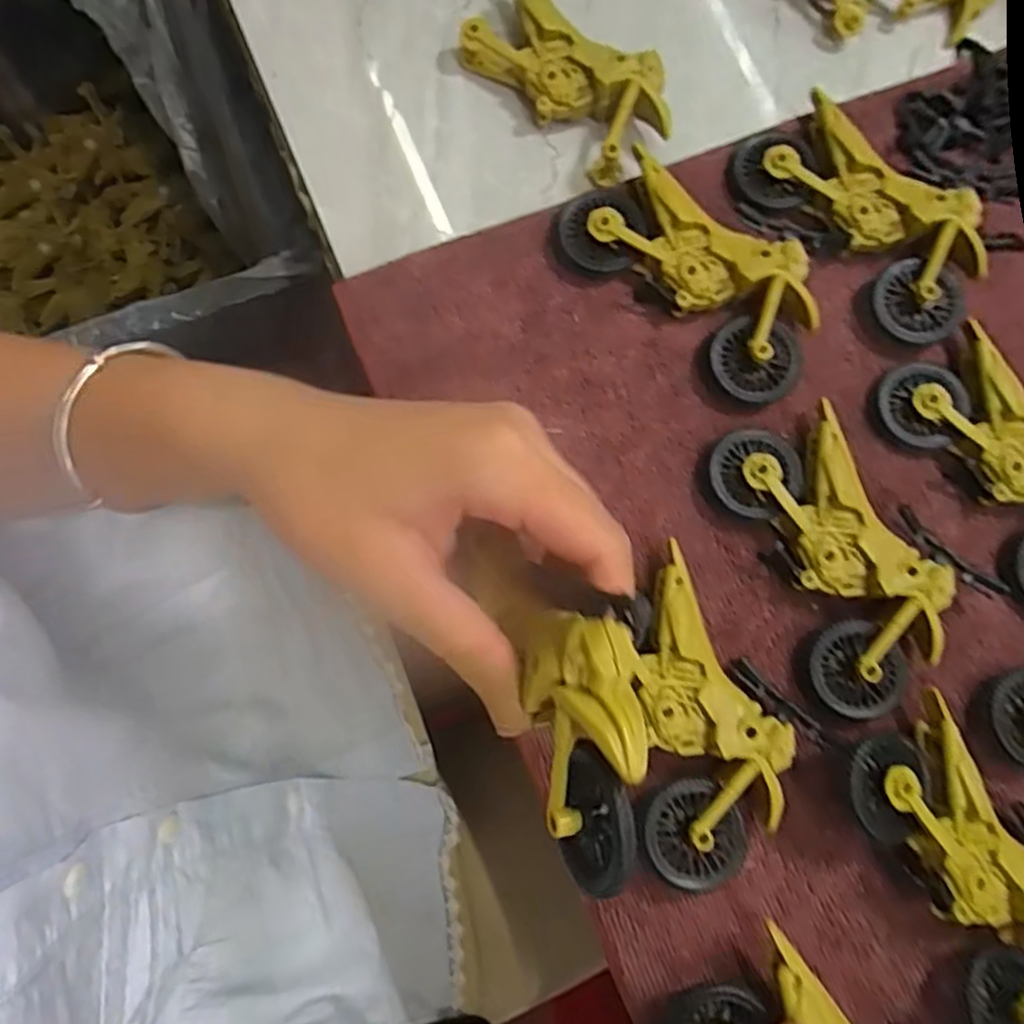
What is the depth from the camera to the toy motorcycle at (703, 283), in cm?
30.2
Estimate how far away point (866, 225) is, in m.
0.297
